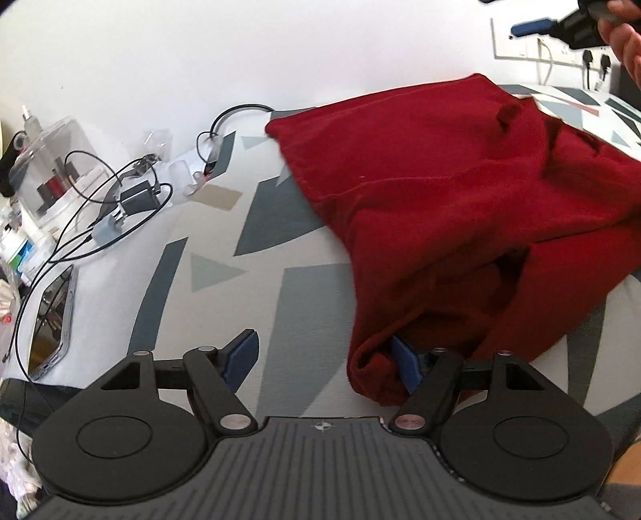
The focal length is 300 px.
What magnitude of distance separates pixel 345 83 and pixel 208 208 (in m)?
0.356

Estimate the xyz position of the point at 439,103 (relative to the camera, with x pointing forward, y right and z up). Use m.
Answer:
(0.394, 0.182, 0.256)

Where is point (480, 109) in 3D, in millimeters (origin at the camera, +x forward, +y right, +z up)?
(359, 235, 236)

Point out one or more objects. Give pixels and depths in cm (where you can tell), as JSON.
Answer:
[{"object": "dark red garment", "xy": [460, 199]}, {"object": "socket panel", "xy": [552, 48]}, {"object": "bed sheet", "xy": [256, 256], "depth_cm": 26.5}, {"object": "clear plastic box", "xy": [52, 168]}, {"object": "phone", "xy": [54, 320]}, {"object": "charger", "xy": [136, 199], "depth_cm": 39.0}]

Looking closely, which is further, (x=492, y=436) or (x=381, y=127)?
(x=381, y=127)

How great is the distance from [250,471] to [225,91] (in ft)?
1.949

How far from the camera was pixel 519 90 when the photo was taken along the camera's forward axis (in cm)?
43.1

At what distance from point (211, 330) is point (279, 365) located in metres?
0.063

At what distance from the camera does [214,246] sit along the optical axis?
0.934 feet

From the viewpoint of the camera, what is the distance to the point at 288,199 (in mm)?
319

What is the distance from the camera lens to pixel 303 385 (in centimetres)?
17.5

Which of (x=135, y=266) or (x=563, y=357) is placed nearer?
(x=563, y=357)

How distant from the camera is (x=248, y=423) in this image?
0.061 metres

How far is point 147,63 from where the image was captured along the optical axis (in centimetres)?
40.6

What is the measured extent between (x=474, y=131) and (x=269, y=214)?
0.274 meters

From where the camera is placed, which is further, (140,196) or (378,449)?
(140,196)

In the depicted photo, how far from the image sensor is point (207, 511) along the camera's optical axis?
0.116 ft

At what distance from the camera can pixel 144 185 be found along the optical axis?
40.1cm
